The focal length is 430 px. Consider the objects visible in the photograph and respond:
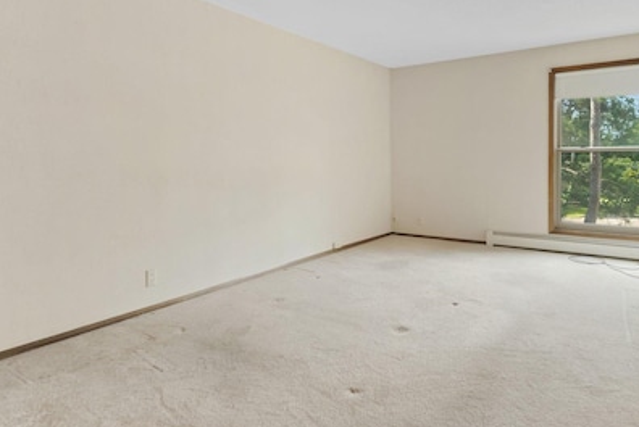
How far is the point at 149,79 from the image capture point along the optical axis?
10.6 ft

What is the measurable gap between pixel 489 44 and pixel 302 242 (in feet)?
10.4

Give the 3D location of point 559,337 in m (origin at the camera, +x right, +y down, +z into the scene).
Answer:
(1.53, 0.78, 2.75)

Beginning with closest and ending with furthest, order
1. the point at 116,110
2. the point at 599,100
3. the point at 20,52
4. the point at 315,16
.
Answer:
the point at 20,52 < the point at 116,110 < the point at 315,16 < the point at 599,100

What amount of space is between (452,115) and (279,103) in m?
2.53

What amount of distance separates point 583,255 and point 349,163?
2.91 metres

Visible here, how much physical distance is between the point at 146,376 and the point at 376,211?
407cm

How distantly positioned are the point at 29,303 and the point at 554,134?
17.1 ft

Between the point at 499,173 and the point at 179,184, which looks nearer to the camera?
the point at 179,184

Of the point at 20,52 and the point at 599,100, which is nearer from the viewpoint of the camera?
the point at 20,52

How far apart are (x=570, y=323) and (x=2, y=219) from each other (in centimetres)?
363

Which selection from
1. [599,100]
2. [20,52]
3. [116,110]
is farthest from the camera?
[599,100]

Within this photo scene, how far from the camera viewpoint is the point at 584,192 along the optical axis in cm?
490

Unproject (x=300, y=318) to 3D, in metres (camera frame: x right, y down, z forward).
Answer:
(-0.12, 0.73, 3.22)

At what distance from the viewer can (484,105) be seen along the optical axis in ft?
17.4

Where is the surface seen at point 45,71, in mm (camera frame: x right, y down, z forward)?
(-1683, -893, 2702)

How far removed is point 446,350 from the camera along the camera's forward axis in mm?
2640

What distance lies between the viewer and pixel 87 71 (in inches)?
114

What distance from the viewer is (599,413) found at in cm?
197

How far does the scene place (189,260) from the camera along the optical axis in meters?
3.69

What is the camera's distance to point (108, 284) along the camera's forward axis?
3.18 meters

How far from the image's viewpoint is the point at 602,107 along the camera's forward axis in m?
4.62

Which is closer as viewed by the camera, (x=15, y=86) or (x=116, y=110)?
(x=15, y=86)
